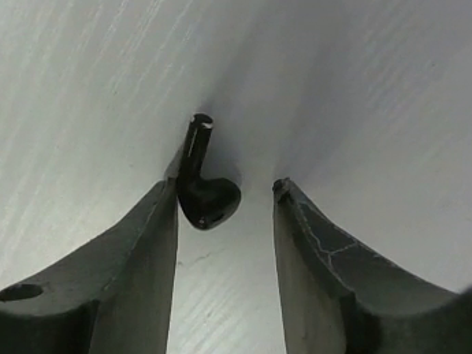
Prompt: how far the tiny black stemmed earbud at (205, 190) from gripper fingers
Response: 0.7 centimetres

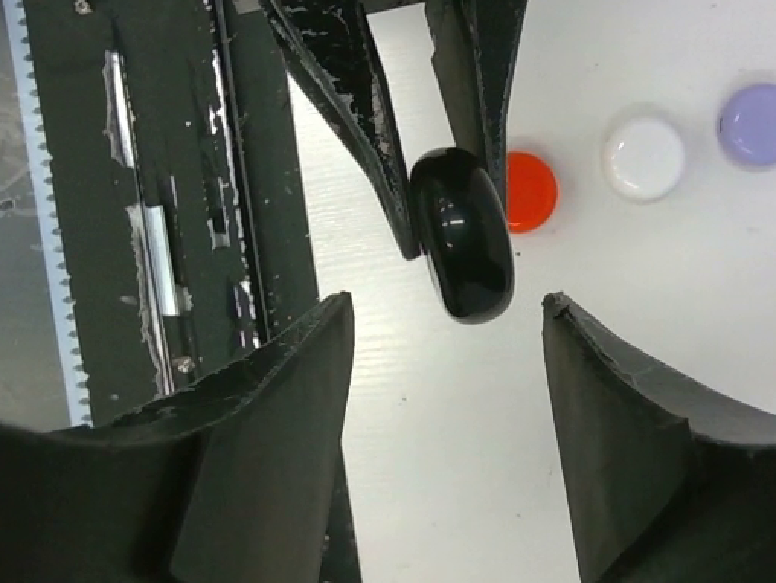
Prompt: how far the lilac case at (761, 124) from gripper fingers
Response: 28.3 centimetres

